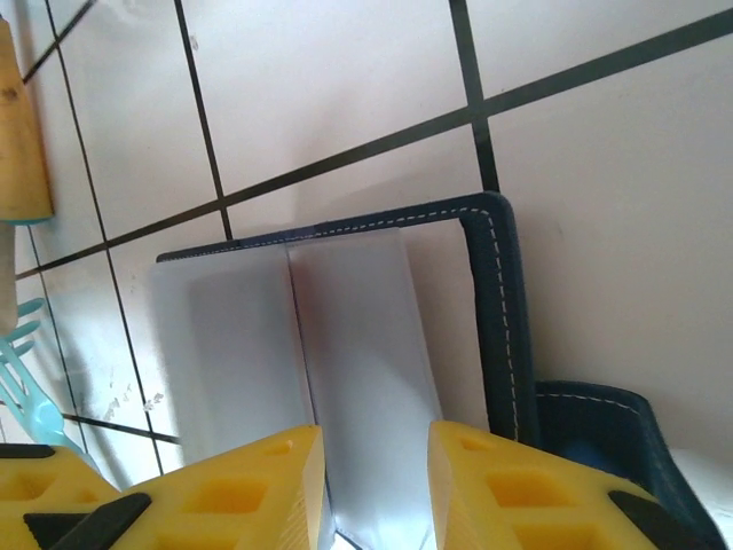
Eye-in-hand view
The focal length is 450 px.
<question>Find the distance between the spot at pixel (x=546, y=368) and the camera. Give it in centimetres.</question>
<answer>~10.4 centimetres</answer>
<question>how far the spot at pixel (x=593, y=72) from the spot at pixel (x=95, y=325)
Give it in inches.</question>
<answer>~10.4 inches</answer>
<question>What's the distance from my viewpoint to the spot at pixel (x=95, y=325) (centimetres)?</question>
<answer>~25.1 centimetres</answer>
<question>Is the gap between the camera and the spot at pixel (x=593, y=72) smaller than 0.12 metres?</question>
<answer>yep</answer>
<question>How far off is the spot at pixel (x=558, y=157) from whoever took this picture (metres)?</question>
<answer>~0.094 metres</answer>
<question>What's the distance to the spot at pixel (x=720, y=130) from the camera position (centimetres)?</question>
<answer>~7.8 centimetres</answer>
